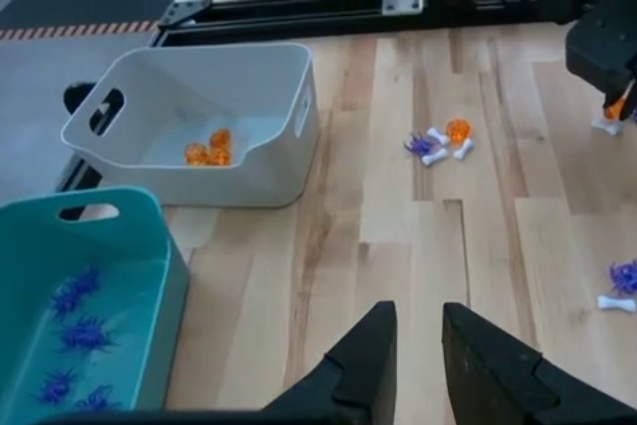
If the purple spider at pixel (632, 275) were pushed sideways toward the image's middle, would it go left or right? left
If the gripper and the purple spider were listed in the camera's left-to-right order, would the purple spider come first? no
